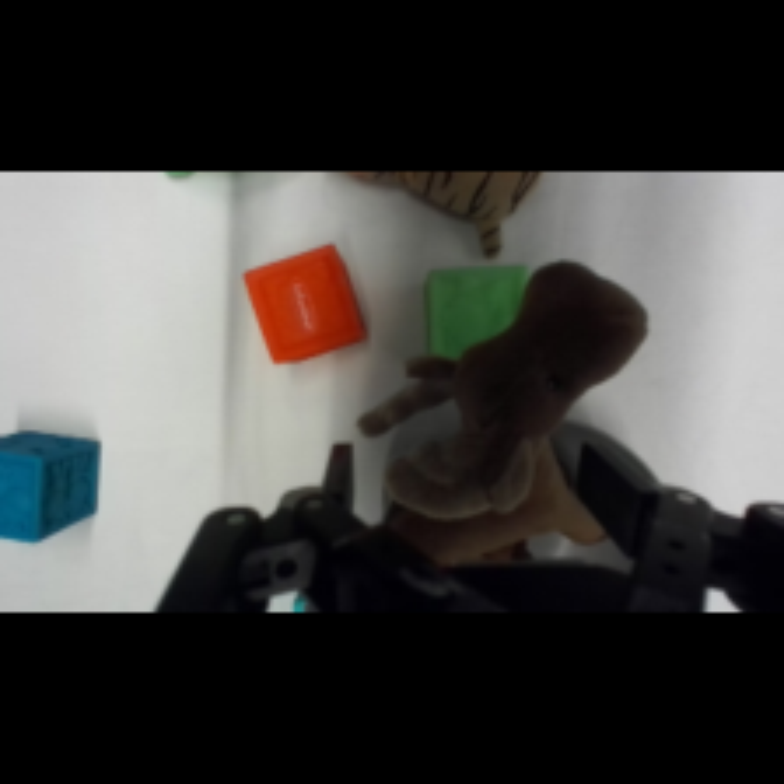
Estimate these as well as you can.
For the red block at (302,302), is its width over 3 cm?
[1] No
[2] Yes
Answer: [2] Yes
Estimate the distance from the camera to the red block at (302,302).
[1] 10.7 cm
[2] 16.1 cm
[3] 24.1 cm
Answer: [3] 24.1 cm
